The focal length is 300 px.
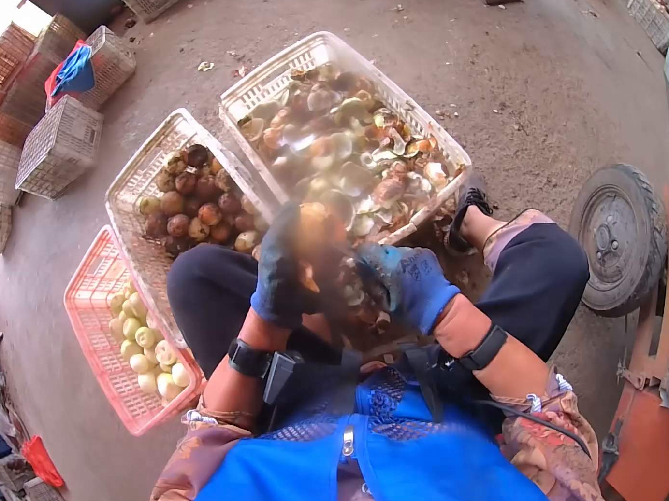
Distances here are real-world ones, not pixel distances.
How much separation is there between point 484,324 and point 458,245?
423 mm

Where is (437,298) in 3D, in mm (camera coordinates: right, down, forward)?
(114, 53, 314)

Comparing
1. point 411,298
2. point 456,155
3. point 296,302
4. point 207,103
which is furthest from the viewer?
point 207,103

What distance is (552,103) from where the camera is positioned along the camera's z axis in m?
0.708

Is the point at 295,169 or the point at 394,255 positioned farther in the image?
the point at 295,169

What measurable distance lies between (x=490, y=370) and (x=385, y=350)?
47.5 centimetres

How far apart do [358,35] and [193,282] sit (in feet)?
3.248

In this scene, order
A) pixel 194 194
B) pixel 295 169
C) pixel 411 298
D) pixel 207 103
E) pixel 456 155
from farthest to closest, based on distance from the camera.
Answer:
pixel 207 103, pixel 194 194, pixel 295 169, pixel 456 155, pixel 411 298

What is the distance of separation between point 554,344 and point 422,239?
474 mm

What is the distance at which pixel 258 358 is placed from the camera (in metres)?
0.329

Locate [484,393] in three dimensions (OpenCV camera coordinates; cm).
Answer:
(18.5, 17.4, 30.0)

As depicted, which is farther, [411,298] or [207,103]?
[207,103]

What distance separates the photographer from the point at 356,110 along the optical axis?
23.86 inches

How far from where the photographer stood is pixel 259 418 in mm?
347

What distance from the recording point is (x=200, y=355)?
37.7 centimetres

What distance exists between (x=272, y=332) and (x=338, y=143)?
0.441 m

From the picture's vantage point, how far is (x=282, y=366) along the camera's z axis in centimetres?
30.9

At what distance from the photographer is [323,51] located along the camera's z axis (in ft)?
2.171

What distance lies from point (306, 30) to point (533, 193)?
0.972 meters

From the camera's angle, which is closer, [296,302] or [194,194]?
[296,302]

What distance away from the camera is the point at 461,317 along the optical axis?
1.028ft

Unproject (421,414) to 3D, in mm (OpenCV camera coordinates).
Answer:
(109, 204, 319)

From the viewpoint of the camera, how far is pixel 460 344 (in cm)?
30.5
